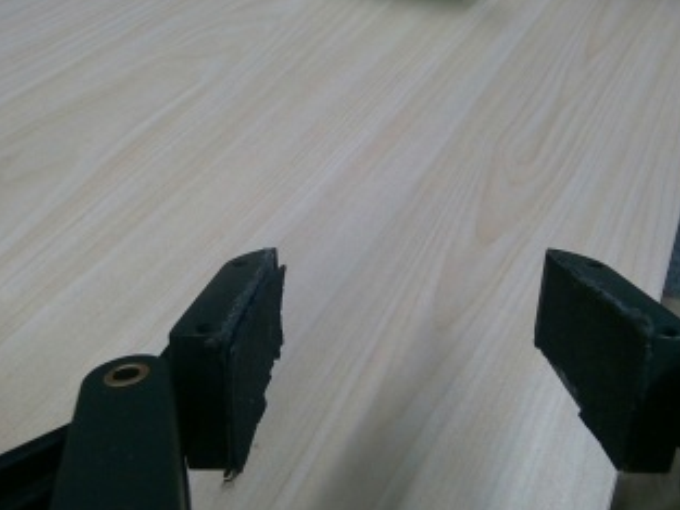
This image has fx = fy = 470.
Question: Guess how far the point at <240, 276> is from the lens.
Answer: 8.8 centimeters

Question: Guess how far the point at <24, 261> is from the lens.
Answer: 17.7 centimeters

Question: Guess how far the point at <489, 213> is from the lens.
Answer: 19.3 centimeters

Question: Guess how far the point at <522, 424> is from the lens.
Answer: 14.4 centimeters

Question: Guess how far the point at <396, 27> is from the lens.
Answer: 27.0 centimeters

